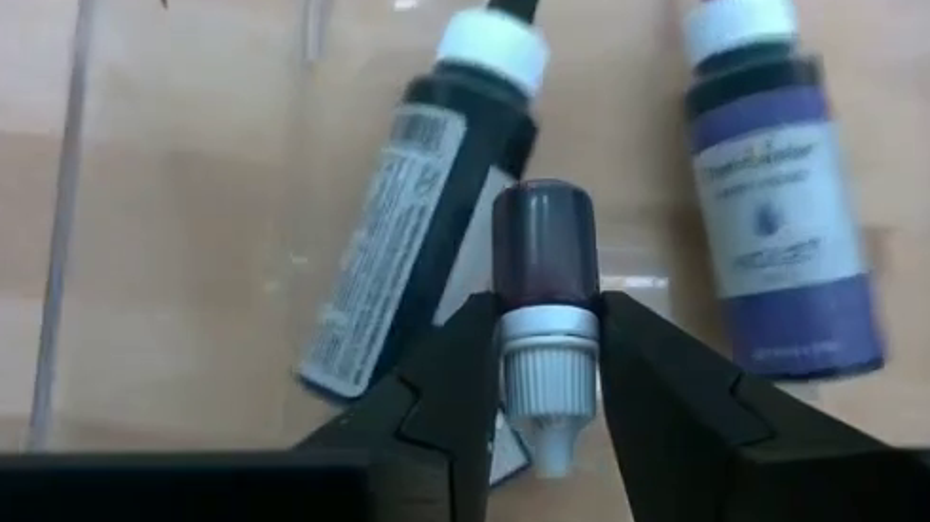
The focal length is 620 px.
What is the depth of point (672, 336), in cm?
8.6
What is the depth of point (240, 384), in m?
0.16
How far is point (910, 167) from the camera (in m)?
0.19
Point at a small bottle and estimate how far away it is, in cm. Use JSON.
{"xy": [794, 289], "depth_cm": 14.3}
